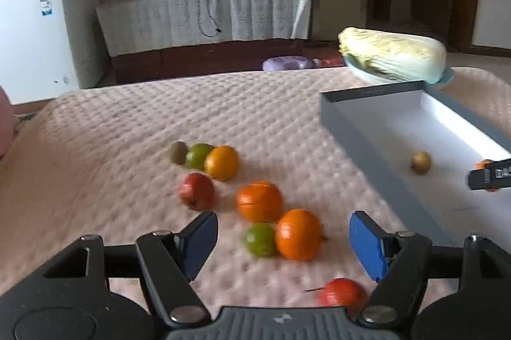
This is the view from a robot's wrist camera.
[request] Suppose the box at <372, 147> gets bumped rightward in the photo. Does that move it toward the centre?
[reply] no
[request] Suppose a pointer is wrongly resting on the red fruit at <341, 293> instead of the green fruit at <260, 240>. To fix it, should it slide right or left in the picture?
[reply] left
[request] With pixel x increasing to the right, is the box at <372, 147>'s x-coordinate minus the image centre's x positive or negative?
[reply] positive
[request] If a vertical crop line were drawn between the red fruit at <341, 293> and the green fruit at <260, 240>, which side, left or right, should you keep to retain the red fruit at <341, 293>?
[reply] right
